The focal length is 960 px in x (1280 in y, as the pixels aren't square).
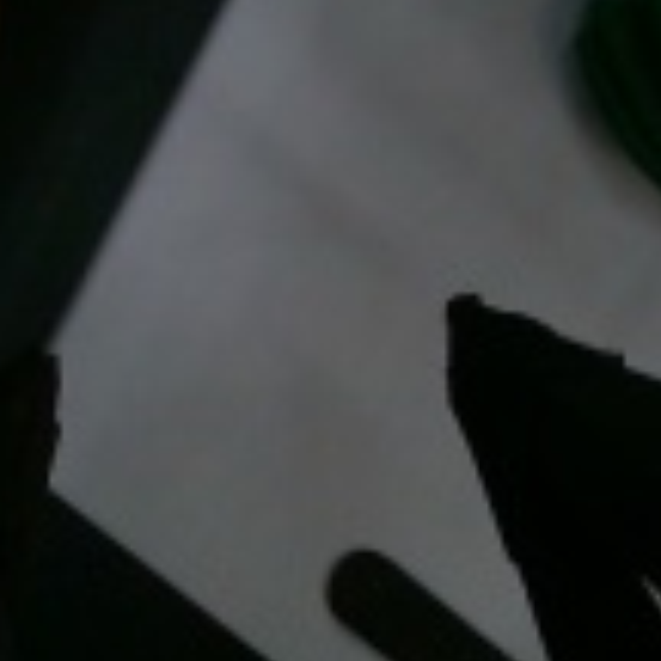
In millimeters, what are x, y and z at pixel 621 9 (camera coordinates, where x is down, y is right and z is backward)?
(-59, 71, -238)

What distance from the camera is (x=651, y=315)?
268mm

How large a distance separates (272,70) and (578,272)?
3.58 inches

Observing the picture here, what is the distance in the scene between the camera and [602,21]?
0.236 meters

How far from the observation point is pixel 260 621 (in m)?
0.302

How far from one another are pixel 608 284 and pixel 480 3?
67 mm

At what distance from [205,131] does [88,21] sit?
0.124 ft

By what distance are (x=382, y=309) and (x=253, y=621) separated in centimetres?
8.8

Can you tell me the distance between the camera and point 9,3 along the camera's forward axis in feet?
0.799

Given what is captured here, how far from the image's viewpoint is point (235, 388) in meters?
0.276

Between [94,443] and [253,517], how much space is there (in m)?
0.050

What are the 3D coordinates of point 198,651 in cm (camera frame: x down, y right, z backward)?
(7.5, -4.2, -30.6)

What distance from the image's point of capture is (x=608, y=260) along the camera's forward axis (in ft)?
0.860

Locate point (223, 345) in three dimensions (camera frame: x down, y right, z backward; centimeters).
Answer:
(0.3, -3.1, -27.2)

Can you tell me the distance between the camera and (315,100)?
0.250 m

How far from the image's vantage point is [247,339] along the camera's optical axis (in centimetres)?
27.1

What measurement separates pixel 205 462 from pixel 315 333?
0.147ft

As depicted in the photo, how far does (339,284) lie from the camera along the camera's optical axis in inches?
10.52
